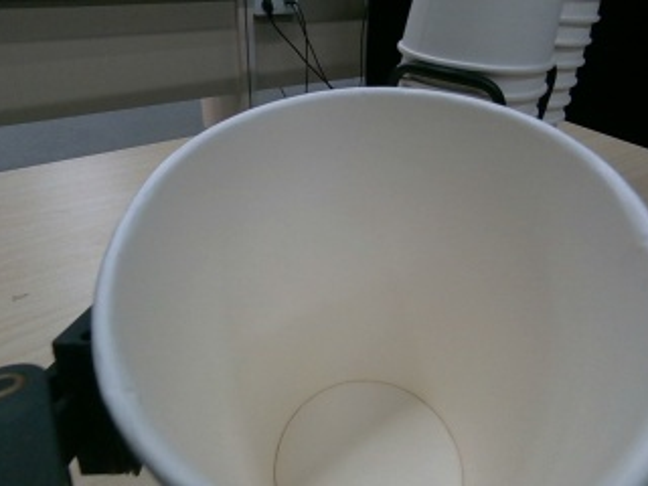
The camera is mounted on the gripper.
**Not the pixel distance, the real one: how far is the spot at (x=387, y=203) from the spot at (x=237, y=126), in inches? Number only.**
1.7

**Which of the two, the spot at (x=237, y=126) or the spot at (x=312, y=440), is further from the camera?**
spot at (x=312, y=440)

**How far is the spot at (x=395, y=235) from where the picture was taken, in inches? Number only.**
4.7

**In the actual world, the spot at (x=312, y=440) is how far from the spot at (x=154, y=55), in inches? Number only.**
62.3

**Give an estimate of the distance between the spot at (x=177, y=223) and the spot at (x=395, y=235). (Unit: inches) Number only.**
2.3

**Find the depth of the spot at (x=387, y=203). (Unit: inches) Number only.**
4.5

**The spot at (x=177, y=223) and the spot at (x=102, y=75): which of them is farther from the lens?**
spot at (x=102, y=75)

